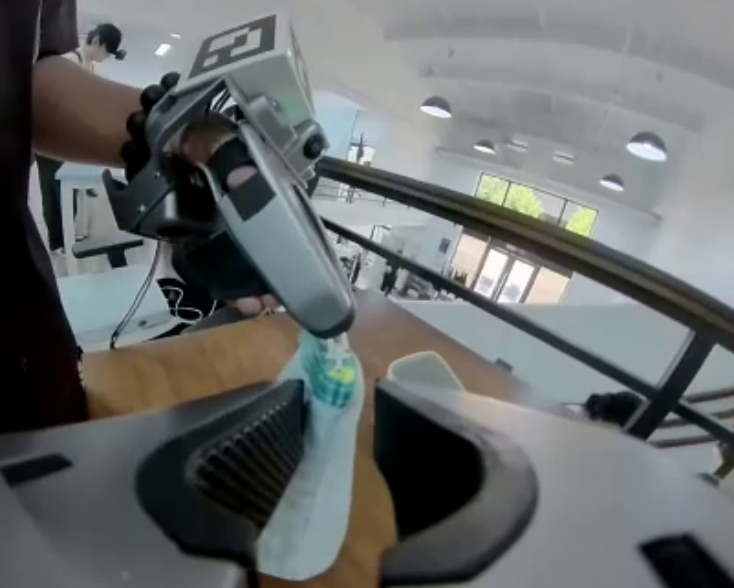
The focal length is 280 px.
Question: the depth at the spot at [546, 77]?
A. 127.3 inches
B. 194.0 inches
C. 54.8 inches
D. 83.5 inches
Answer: A.

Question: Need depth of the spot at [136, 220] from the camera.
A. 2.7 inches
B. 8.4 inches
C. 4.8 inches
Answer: C.

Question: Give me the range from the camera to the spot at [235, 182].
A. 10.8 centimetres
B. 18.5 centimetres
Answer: A.

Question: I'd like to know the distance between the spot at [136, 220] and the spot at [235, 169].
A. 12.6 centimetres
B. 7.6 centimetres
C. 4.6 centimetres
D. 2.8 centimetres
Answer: B.

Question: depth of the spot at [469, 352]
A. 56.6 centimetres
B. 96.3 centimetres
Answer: A.

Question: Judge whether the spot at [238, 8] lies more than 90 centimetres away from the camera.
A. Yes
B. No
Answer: A.

